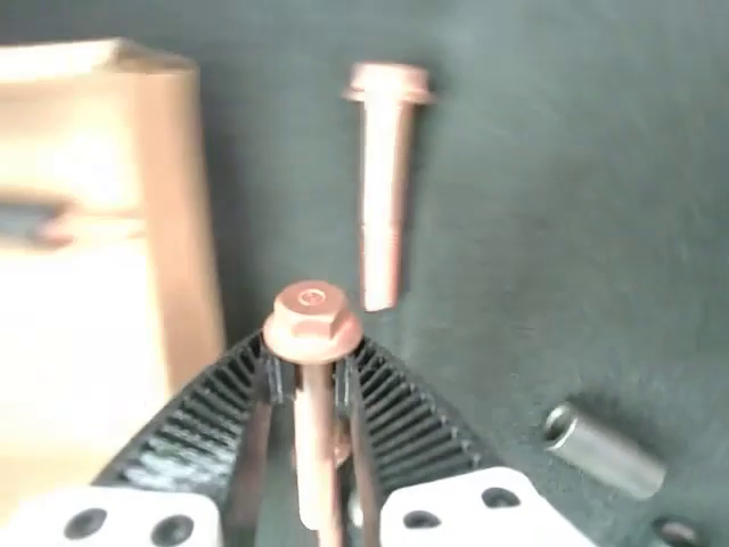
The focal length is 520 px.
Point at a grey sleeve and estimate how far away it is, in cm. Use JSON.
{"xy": [603, 452], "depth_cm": 16.9}
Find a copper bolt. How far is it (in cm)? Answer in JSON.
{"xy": [309, 318], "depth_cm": 11.2}
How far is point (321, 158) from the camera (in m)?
0.160
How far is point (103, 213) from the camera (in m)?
0.174
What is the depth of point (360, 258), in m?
0.167
